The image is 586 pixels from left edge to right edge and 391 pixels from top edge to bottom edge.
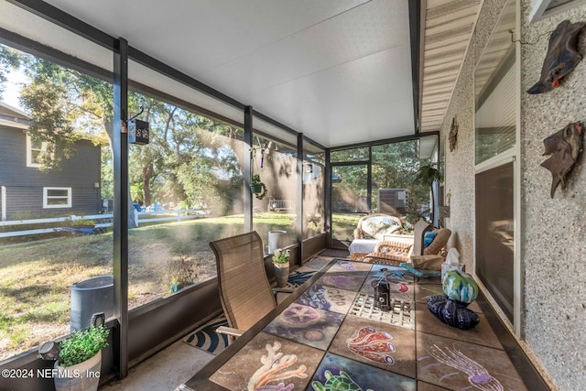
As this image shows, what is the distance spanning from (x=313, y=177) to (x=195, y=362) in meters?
4.00

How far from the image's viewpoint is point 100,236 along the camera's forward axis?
188 cm

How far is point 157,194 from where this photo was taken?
235 centimetres

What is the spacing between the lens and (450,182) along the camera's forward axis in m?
2.94

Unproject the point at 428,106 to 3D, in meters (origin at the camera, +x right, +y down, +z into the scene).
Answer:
(2.00, -1.31, 3.39)

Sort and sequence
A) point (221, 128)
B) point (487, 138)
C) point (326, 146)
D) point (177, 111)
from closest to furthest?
point (487, 138), point (177, 111), point (221, 128), point (326, 146)

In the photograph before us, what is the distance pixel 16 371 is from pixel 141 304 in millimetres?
750

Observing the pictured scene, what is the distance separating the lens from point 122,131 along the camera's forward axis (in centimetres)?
181

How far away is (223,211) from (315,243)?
2.75 m

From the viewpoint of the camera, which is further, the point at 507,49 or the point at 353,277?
the point at 353,277

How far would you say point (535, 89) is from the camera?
2.54 ft

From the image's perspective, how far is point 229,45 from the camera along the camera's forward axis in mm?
1840

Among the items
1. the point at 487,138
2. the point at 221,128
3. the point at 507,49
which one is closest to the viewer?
the point at 507,49

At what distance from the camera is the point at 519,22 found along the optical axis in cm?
93

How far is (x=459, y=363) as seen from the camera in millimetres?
831

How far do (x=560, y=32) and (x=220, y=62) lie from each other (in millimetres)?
2169

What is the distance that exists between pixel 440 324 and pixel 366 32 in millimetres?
1939

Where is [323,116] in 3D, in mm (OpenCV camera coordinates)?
(480, -1232, 3586)

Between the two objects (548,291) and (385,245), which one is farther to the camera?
(385,245)

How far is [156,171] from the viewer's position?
2.32 m

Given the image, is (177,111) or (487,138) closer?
(487,138)

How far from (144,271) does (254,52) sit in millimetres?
2216

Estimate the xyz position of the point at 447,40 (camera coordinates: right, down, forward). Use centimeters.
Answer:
(134, -134, 199)
